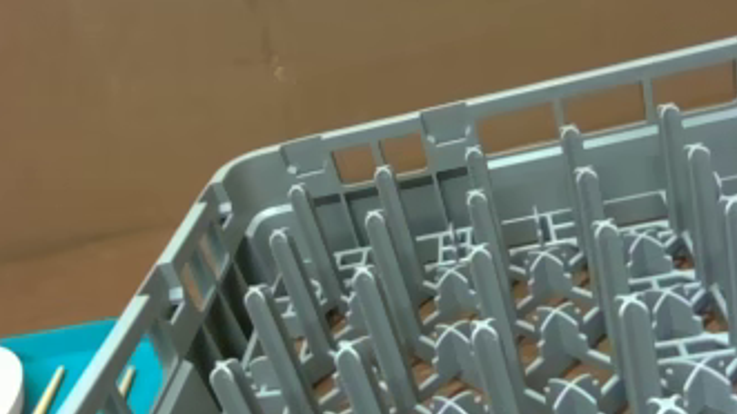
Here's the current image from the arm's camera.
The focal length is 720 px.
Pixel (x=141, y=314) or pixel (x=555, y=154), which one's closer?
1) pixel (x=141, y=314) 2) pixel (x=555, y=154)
1) pixel (x=141, y=314)
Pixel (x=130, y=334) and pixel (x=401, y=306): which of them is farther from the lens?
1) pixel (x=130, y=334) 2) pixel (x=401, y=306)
2) pixel (x=401, y=306)
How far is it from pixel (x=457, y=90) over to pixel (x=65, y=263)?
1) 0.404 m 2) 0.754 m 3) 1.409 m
1) 0.404 m
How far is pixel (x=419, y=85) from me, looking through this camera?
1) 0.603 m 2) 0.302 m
1) 0.603 m
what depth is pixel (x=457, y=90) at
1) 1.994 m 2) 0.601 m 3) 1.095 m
2) 0.601 m
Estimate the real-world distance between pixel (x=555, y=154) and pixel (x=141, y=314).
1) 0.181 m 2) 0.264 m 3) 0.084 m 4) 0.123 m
2) 0.264 m
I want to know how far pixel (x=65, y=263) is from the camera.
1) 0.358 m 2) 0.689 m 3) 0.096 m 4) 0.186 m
2) 0.689 m
